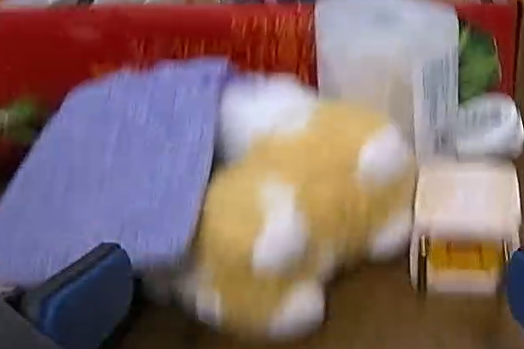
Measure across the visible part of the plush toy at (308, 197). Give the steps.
Physical size ≈ 9.0 cm
Opposite edges: (273, 339), (332, 101)
Apparent size = √((332 − 273)² + (339 − 101)²) = 245 px
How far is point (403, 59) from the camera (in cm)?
25.8
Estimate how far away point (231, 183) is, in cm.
21.2
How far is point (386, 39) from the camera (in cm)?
26.0
